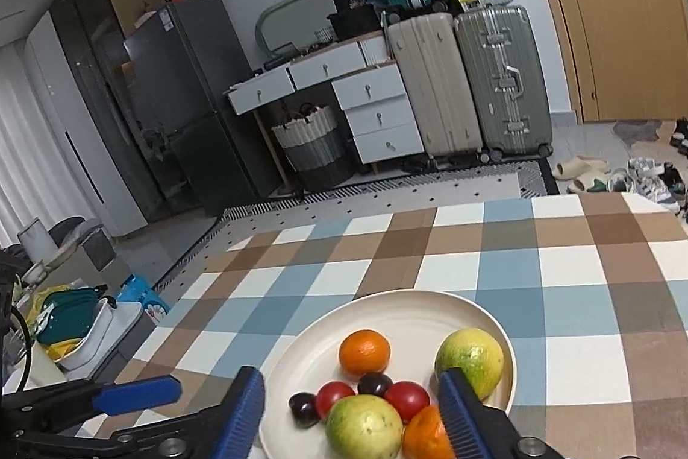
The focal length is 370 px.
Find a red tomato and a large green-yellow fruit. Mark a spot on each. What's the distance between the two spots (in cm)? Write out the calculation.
Red tomato: at (332, 390), depth: about 26.1 cm
Large green-yellow fruit: at (472, 350), depth: about 22.7 cm
Difference in the image plane: about 9.8 cm
Depth difference = 26.1 - 22.7 = 3.4 cm
Total distance = sqrt(difference in the image plane^2 + depth difference^2) = sqrt(9.8^2 + 3.4^2) = 10.4 cm
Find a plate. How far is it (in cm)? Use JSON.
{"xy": [415, 319], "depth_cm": 32.1}
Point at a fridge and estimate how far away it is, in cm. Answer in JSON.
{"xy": [188, 55], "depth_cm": 167.6}
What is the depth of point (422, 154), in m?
1.792
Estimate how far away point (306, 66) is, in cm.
160.7
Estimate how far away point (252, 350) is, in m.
0.381
